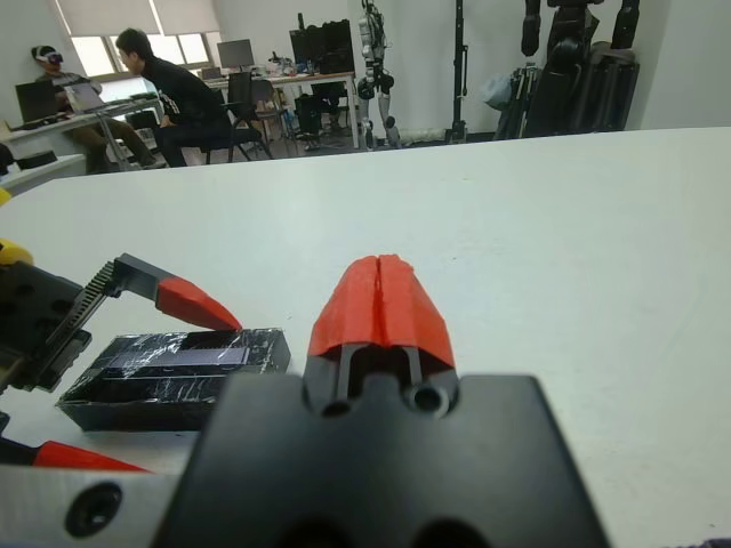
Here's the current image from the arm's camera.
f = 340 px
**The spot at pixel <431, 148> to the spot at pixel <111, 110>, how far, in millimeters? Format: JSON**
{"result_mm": 3073}

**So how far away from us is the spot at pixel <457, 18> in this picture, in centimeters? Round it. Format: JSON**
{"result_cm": 268}

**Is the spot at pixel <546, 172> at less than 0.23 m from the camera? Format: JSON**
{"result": false}

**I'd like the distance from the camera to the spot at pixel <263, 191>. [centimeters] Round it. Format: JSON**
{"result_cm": 52}

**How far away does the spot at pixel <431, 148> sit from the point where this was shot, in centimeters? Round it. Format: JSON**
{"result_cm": 63}

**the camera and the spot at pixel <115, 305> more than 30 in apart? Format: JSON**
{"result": false}

